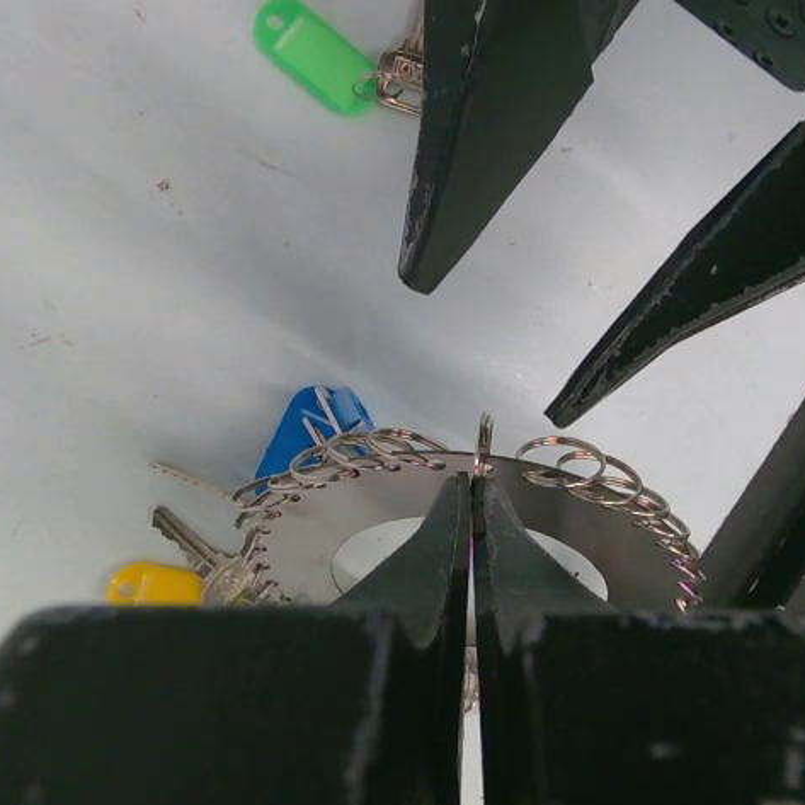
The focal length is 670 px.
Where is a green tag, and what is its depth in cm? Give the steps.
Location: (293, 34)
Opposite edges: (297, 81), (338, 33)
Span in pixels = sqrt((338 - 297)^2 + (81 - 33)^2) = 63 px
True span ≈ 2.2 cm
Depth = focal length * true span / span in pixels = 670 * 2.2 / 63 = 23.4 cm
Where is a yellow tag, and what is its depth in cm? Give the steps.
Location: (142, 582)
Opposite edges: (109, 583), (203, 583)
Span in pixels = 203 - 109 = 94 px
True span ≈ 3.4 cm
Depth = focal length * true span / span in pixels = 670 * 3.4 / 94 = 24.2 cm
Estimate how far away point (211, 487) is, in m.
0.245
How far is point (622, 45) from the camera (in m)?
0.244
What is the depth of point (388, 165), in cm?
23.9
